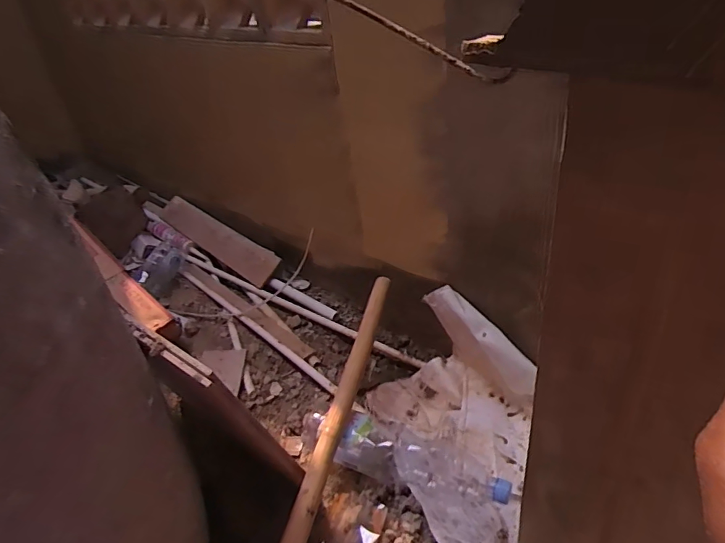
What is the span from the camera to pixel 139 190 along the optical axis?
4.613 ft

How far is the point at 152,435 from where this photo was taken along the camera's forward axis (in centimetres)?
47.2

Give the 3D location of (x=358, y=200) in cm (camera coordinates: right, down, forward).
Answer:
(-0.8, -14.5, 98.6)

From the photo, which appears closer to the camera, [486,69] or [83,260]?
[486,69]

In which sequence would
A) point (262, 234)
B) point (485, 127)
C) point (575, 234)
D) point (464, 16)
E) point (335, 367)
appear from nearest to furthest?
point (575, 234) < point (464, 16) < point (485, 127) < point (335, 367) < point (262, 234)

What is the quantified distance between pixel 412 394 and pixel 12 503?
2.198ft

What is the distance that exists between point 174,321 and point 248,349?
0.567ft

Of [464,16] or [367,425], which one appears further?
[367,425]

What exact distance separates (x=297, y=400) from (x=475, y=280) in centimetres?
41.0

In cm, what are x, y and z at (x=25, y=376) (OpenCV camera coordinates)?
(-22.8, 7.1, 32.6)

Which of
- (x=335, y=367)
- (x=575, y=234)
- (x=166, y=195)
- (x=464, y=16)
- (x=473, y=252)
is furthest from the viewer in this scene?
(x=166, y=195)

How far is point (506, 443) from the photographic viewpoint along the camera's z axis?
0.816 meters

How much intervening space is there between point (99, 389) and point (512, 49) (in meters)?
0.408

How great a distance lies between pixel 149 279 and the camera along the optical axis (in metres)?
1.243

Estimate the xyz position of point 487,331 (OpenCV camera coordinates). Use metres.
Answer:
(0.216, 0.104, 0.832)

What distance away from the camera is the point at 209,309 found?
1.212m

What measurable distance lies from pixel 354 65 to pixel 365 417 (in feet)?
2.018

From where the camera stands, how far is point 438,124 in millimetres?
769

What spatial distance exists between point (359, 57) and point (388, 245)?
37.6cm

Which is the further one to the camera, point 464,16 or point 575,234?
point 464,16

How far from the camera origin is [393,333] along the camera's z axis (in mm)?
1066

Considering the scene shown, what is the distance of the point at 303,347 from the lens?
101.5 centimetres

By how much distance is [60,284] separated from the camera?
0.370m
